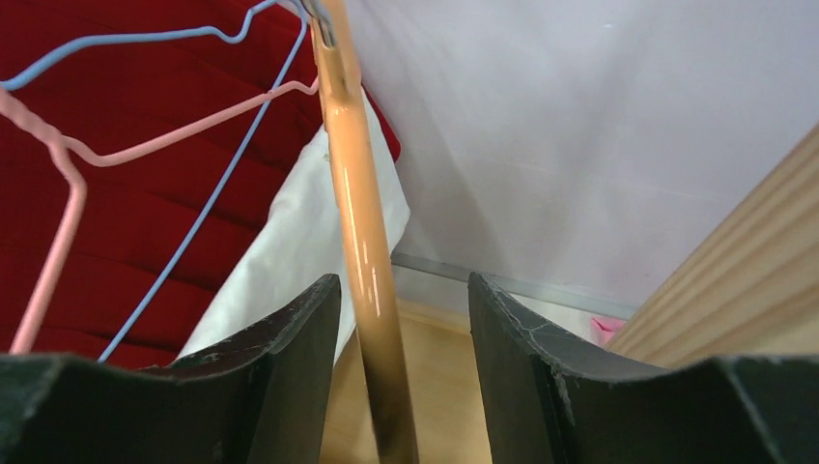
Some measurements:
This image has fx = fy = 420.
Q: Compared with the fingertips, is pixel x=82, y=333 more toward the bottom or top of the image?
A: Bottom
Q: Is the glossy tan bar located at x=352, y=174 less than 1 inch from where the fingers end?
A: No
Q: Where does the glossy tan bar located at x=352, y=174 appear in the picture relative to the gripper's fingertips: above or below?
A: Above
